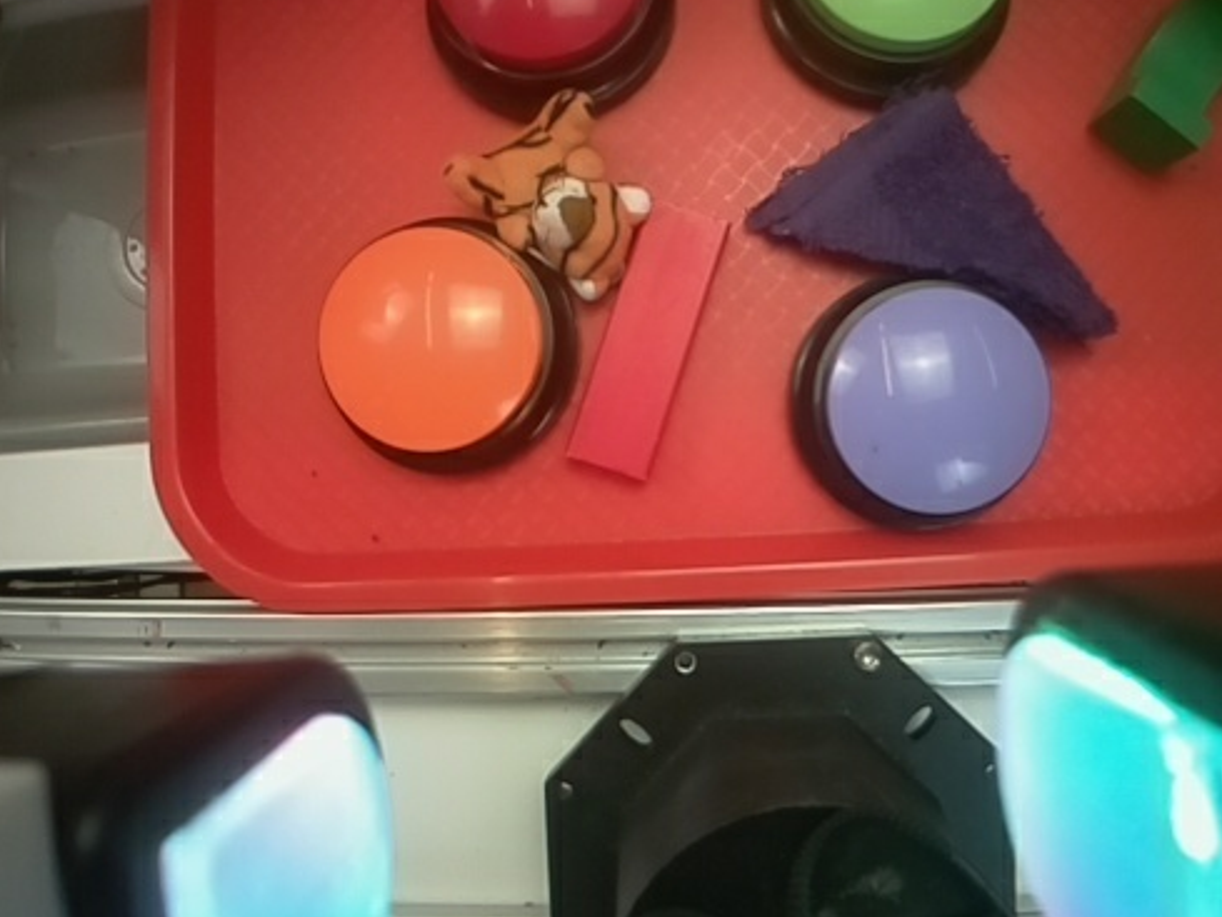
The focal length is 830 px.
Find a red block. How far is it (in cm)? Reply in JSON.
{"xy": [645, 346], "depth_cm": 27.0}
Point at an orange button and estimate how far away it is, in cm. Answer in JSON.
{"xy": [433, 341], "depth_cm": 25.1}
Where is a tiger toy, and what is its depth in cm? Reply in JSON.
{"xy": [551, 196], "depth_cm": 25.2}
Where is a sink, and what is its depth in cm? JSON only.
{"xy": [46, 226], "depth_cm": 30.9}
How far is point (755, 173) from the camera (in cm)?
28.7
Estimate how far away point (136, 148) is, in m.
0.303
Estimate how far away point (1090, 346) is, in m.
0.285
